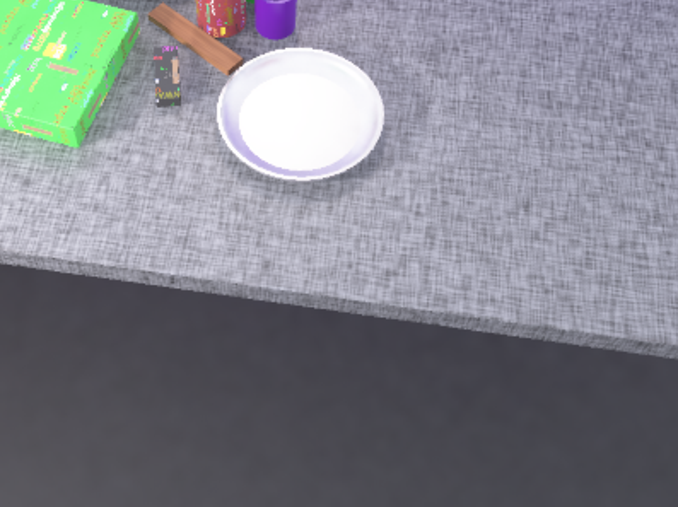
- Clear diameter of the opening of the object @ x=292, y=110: 16 cm
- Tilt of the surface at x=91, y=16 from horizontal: 0°
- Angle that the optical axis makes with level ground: 60°
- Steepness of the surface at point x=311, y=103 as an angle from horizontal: 0°
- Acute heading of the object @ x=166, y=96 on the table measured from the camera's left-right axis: 82°
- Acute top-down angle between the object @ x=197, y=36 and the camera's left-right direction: 40°
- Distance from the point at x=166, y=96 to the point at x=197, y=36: 9 cm
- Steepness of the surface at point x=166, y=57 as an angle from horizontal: 0°
